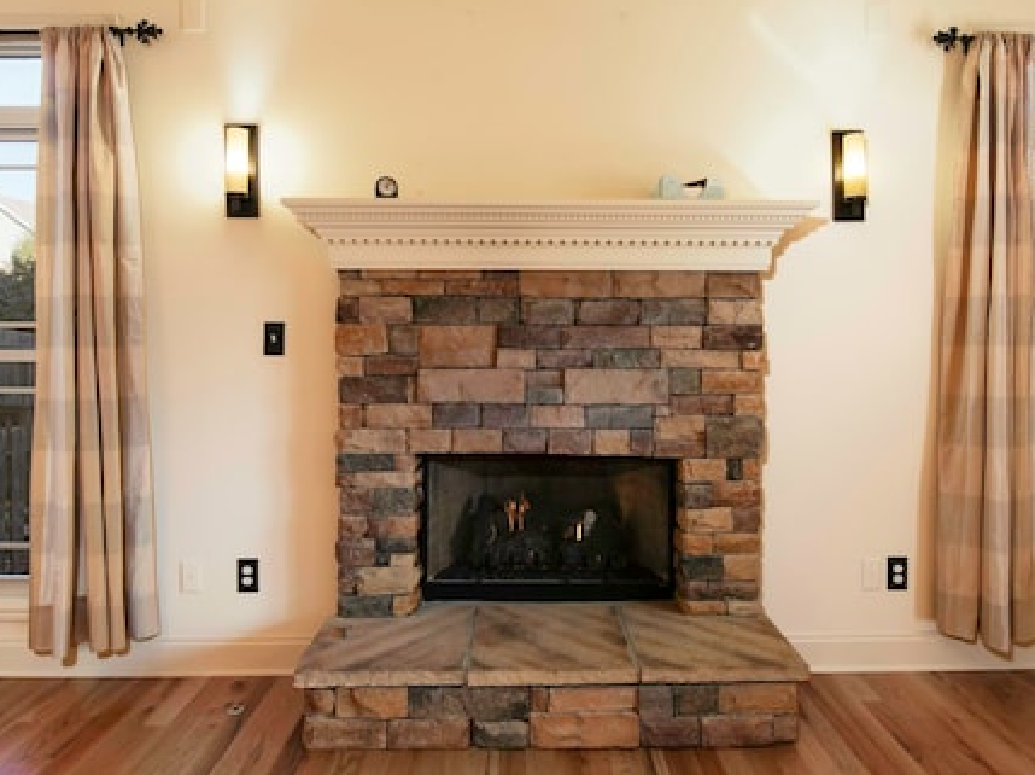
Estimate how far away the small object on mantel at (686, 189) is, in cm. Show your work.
Edge pixels: (656, 188), (723, 188)
Real span ~ 23.1 cm
Span in the image = 723 - 656 = 67 px
Focal length ~ 650 px
Distance from the camera = focal length * real span / span in the image = 650 * 23.1 / 67 = 224.1 cm
